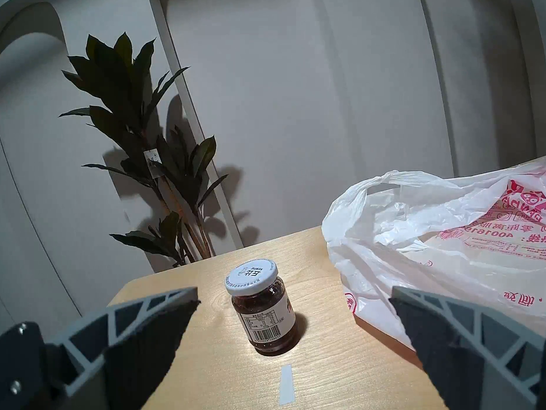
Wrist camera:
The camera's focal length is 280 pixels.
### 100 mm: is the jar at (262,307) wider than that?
no

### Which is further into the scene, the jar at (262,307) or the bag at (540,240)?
the bag

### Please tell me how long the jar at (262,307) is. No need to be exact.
102 mm

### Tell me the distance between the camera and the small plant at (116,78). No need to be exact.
1024 mm

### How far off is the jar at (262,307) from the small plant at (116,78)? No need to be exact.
1189 mm

